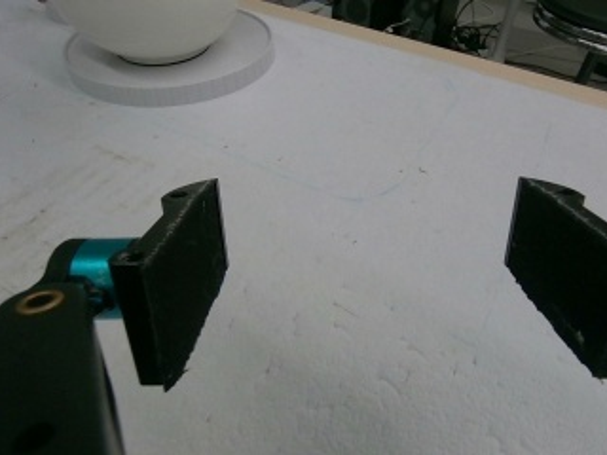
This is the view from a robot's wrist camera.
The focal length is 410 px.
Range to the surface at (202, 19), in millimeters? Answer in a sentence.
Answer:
In this image, the depth of the surface at (202, 19) is roughly 294 millimeters.
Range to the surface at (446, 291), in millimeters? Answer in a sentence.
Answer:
In this image, the depth of the surface at (446, 291) is roughly 194 millimeters.
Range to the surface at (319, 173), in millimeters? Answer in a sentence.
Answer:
In this image, the depth of the surface at (319, 173) is roughly 255 millimeters.
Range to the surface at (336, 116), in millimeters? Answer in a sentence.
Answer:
In this image, the depth of the surface at (336, 116) is roughly 298 millimeters.
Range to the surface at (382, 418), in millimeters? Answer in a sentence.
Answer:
In this image, the depth of the surface at (382, 418) is roughly 156 millimeters.
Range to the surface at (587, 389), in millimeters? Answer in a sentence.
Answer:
In this image, the depth of the surface at (587, 389) is roughly 160 millimeters.
